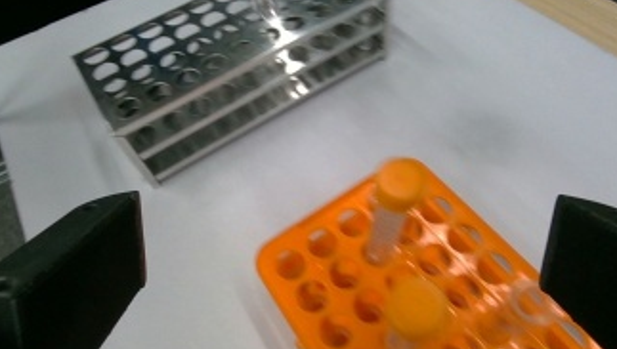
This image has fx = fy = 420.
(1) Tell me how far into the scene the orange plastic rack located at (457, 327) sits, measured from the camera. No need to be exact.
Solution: 8 in
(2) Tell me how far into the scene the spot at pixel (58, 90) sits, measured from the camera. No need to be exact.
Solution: 16 in
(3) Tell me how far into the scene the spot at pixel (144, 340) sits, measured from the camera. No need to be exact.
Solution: 11 in
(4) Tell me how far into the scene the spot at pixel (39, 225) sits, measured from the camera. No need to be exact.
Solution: 13 in
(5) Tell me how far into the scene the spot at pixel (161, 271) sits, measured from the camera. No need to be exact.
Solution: 12 in
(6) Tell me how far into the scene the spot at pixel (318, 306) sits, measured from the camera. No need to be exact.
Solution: 9 in
